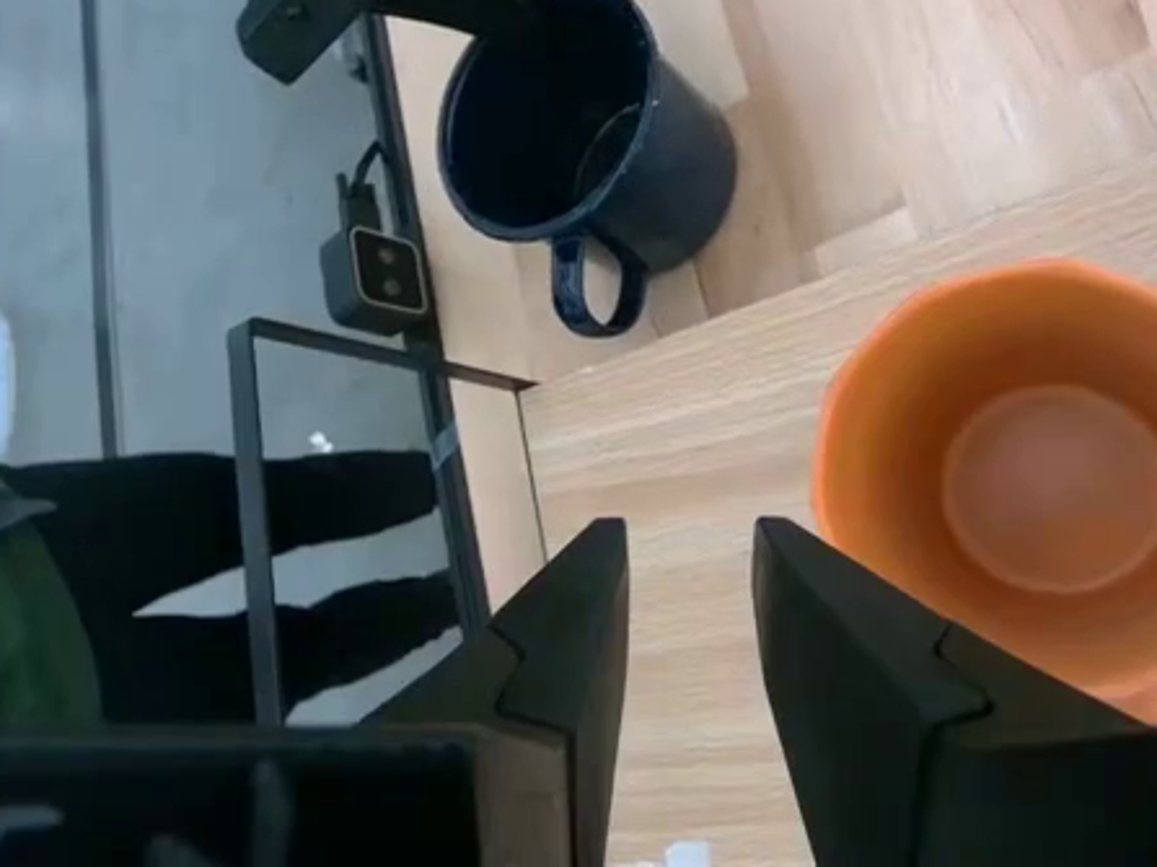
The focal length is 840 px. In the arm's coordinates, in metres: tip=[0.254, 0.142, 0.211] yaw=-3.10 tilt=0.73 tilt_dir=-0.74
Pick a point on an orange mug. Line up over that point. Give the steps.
Orange mug: at (1054, 495)
Spot straight below the gripper: (953, 532)
Gap right in the picture ≈ 0.025 m
Gap up in the picture ≈ 0.011 m
Picture right, in the arm's axes = (cos(yaw), sin(yaw)) = (cos(-3.10), sin(-3.10)) = (-0.999, -0.042)
Picture up, in the arm's axes = (-sin(yaw), cos(yaw)) = (0.042, -0.999)
Move = gap right · picture right + gap up · picture up = 0.025 · (-0.999, -0.042) + 0.011 · (0.042, -0.999) = (-0.025, -0.012) m
New position = tip + move = (0.254, 0.142) + (-0.025, -0.012) = (0.229, 0.130) m
Distance to move = √((-0.025)² + (-0.012)²) = 0.028 m
Already lined up (within 0.02 m)? 0.028 ≥ 0.02, so no
